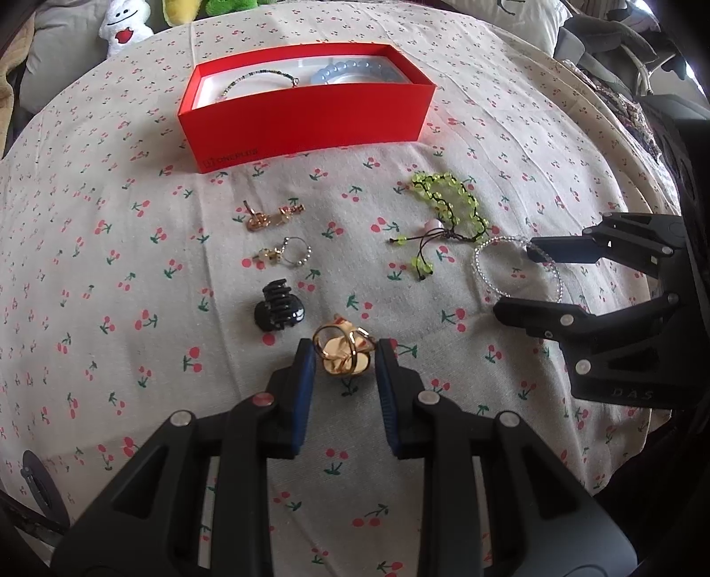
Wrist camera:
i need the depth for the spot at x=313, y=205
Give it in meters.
Close to 0.165 m.

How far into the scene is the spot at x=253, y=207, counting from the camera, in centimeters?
16.3 cm, roughly.

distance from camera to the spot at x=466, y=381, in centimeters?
Depth: 12.2 cm.

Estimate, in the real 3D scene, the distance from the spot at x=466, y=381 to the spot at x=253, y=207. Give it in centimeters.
Looks like 15.9 cm.

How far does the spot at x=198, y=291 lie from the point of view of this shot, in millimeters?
Estimated at 135 mm.

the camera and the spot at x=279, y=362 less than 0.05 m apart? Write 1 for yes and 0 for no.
0

